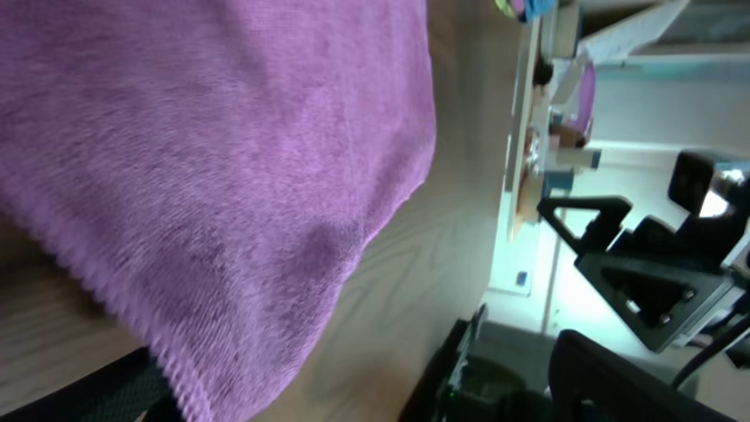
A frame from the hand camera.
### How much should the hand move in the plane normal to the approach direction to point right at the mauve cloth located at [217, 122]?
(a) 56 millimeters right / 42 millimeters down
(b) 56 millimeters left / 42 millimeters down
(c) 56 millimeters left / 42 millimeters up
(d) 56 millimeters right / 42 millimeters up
(c) 56 millimeters left / 42 millimeters up

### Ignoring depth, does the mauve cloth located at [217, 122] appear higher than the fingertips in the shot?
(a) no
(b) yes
(b) yes

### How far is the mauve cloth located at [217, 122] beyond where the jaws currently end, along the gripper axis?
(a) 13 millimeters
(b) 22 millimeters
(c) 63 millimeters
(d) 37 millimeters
(c) 63 millimeters

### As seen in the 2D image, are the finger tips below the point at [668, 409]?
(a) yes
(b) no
(b) no

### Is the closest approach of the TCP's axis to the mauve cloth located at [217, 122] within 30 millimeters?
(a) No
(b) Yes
(a) No

